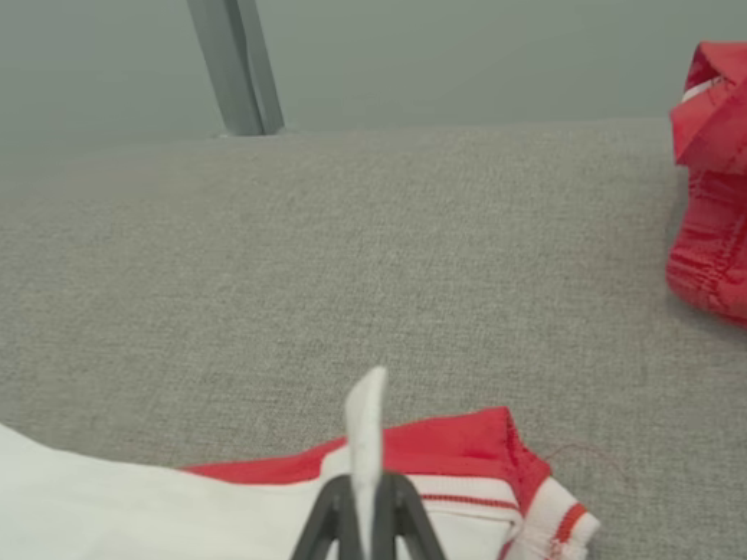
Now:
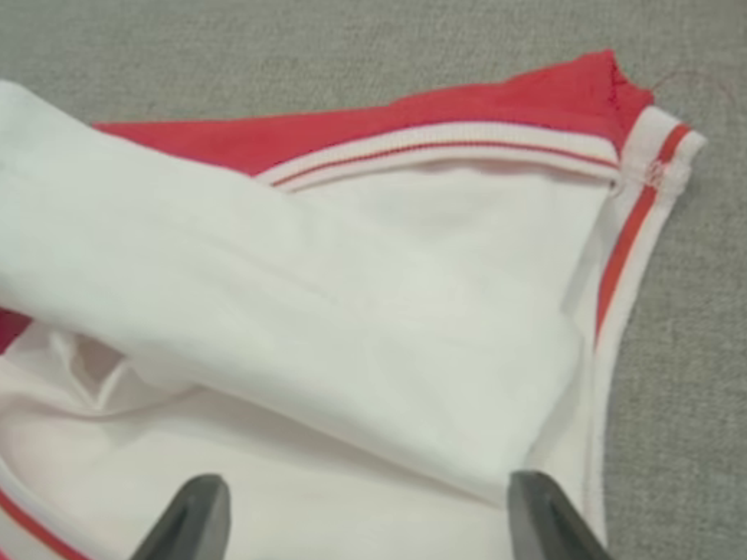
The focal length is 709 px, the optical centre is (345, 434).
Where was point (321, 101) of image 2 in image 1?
[253, 429]
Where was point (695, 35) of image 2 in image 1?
[595, 371]
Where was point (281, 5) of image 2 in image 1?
[222, 309]
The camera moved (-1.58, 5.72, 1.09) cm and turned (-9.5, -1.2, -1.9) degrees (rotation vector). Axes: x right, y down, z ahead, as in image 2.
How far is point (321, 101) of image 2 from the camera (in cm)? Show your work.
In image 1: (253, 429)
Lens distortion: small
With the camera's turn undone = (253, 429) rotated by (9.5, 1.2, 1.9) degrees = (269, 308)
Parallax in y = 308 - 101 = 207 px
Pixels from centre = 308 - 434 = -126 px
Depth = (focal length * move down - pixels from centre * move ahead) / parallax = (709 * 5.72 - (-126) * 1.09) / 207 = (4055.48 - (-137.34)) / 207 = 4192.82 / 207 = 20.3 cm
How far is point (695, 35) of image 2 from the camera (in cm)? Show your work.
In image 1: (595, 371)
Lens distortion: small
With the camera's turn undone = (595, 371) rotated by (9.5, 1.2, 1.9) degrees = (623, 258)
Parallax in y = 258 - 35 = 223 px
Pixels from centre = 258 - 434 = -176 px
Depth = (focal length * move down - pixels from centre * move ahead) / parallax = (709 * 5.72 - (-176) * 1.09) / 223 = (4055.48 - (-191.84)) / 223 = 4247.32 / 223 = 19.0 cm
